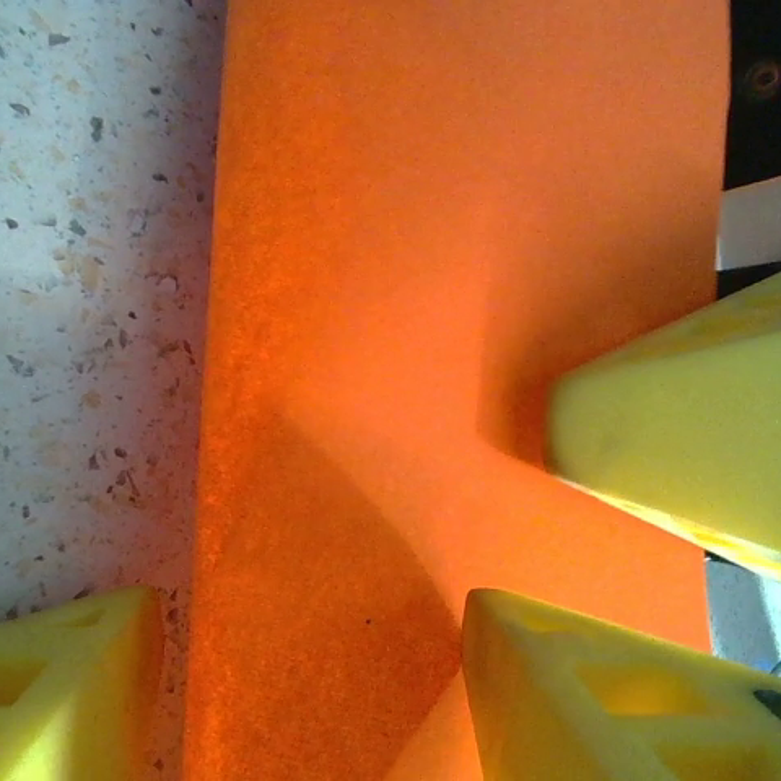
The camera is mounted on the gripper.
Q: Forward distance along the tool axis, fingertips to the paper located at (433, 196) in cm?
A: 4.8 cm
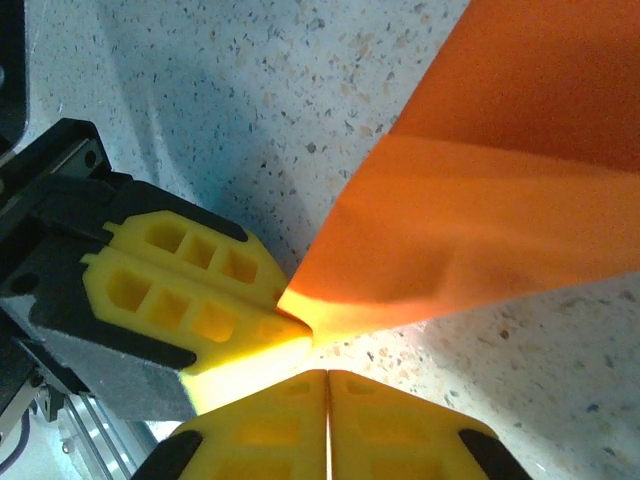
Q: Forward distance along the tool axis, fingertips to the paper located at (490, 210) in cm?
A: 1.4 cm
